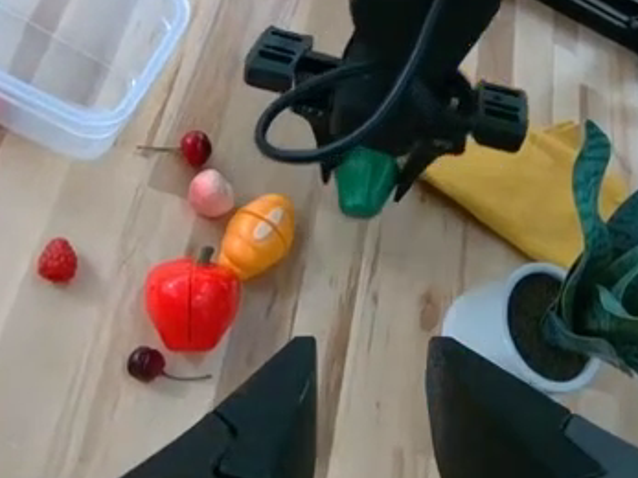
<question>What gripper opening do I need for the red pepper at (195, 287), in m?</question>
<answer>0.058m</answer>
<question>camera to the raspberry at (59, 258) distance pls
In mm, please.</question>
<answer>363mm</answer>
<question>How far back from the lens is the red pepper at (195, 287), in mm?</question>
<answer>359mm</answer>
